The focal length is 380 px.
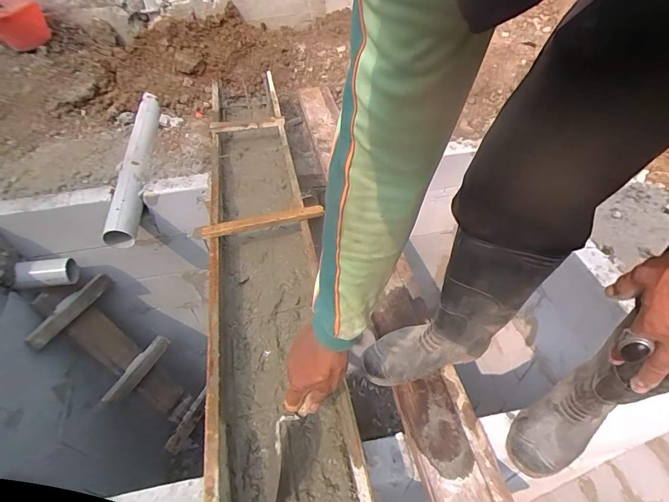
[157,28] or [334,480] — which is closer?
[334,480]

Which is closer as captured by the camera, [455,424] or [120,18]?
[455,424]

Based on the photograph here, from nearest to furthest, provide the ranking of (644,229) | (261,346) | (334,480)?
(334,480)
(261,346)
(644,229)

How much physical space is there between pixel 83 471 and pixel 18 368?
46.3 centimetres

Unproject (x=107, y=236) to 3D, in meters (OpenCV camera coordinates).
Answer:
(-0.645, -0.042, 1.095)

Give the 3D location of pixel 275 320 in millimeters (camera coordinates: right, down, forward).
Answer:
(-125, 148, 813)

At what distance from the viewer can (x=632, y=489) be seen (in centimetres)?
96.6

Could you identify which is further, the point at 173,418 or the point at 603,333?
the point at 173,418

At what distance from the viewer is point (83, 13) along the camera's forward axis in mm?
1879

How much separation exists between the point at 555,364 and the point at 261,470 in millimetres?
974

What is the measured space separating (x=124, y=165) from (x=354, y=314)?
1.19 metres

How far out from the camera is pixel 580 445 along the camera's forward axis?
697 mm

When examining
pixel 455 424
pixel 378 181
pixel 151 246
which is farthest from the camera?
pixel 151 246

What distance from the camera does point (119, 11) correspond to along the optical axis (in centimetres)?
179.8

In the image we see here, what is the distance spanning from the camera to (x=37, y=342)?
1.26 m

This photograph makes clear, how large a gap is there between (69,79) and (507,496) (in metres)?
2.10

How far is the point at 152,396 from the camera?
1.55 metres

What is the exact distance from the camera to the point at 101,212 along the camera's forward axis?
132.3 cm

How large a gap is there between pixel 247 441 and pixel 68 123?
150.2cm

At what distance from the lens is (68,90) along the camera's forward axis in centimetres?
163.9

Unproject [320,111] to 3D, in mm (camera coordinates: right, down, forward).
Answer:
(-49, -506, 1402)

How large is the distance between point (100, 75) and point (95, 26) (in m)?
0.34

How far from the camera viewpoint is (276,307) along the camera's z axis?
0.83 m
